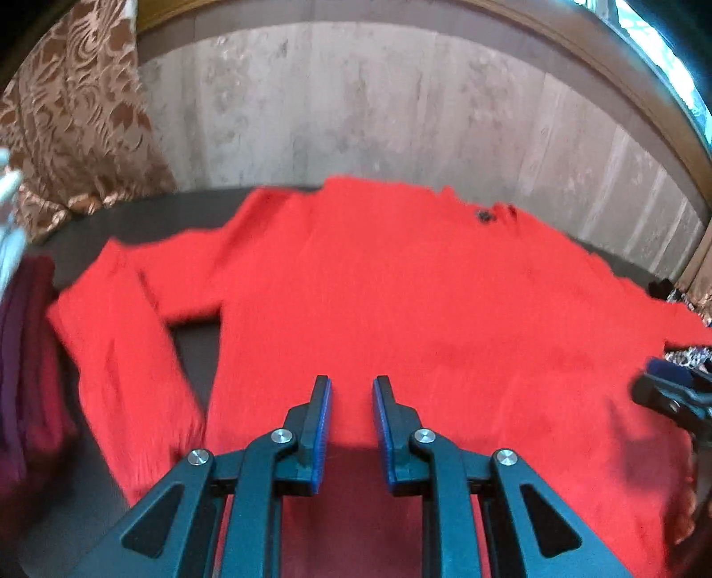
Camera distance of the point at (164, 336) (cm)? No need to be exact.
16 cm

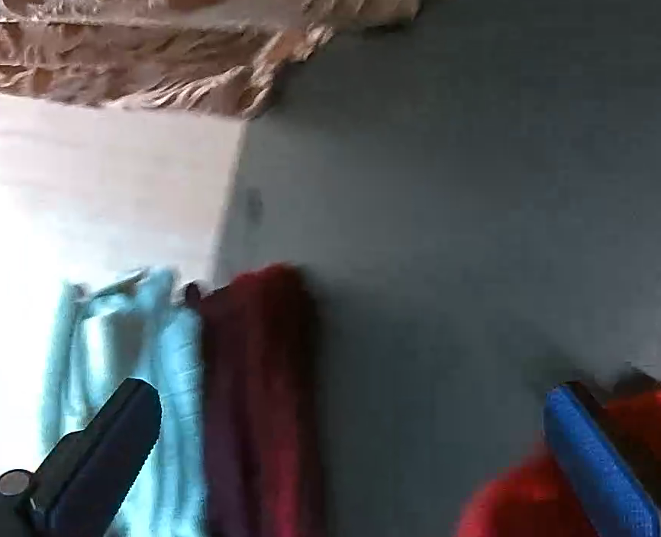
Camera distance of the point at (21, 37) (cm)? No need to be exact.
35 cm

